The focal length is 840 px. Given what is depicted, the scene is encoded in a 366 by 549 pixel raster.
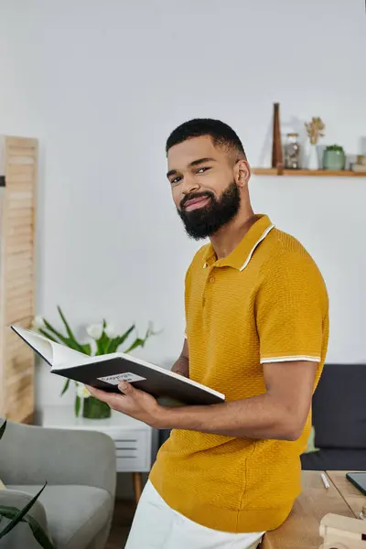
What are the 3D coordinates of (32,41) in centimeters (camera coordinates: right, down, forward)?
(-72, -112, 402)

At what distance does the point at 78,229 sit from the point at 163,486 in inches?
102

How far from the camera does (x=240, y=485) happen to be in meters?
1.50

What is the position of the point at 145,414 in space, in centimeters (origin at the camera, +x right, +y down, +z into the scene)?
(-7, 25, 148)

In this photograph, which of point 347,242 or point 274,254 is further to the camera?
point 347,242

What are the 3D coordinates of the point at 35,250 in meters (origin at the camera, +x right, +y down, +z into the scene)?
(-0.72, -0.12, 4.07)

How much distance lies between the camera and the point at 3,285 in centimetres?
356

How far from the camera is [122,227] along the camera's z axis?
4.11 m

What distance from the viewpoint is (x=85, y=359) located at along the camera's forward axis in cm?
140

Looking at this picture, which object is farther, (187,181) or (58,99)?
(58,99)

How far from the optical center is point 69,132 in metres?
4.07

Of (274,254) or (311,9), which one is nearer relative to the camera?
(274,254)

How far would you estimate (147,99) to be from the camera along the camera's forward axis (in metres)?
4.06

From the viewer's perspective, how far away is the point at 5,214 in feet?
11.6

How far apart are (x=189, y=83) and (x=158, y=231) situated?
2.39 ft

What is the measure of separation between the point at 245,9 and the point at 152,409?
117 inches

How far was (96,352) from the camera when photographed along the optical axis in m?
3.81

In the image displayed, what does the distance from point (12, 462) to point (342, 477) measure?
5.56 ft

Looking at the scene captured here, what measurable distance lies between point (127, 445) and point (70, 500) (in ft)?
2.33

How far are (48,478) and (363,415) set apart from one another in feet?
4.84

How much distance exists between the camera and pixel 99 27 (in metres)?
4.01
